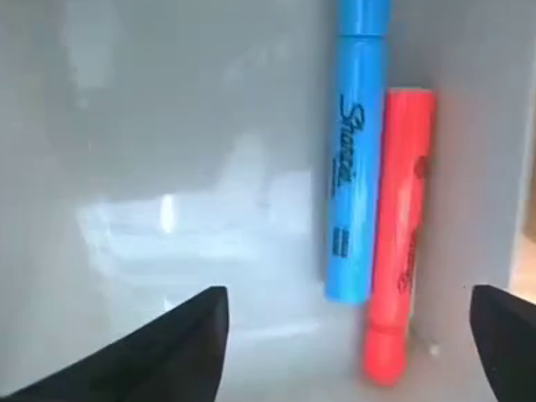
[INFO] wrist image vertical delta from the gripper axis to the blue marker at (x=355, y=130): up by 4 centimeters
[INFO] L/R of the red marker at (x=400, y=221) w.r.t. gripper: right
